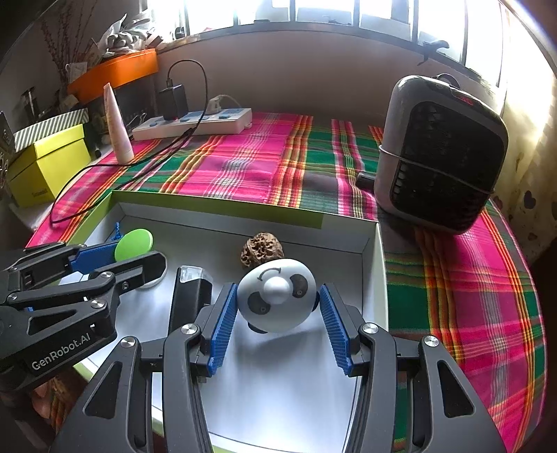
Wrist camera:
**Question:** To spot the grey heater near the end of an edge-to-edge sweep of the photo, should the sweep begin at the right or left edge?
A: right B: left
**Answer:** B

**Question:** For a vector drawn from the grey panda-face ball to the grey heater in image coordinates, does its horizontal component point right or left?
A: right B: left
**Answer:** A

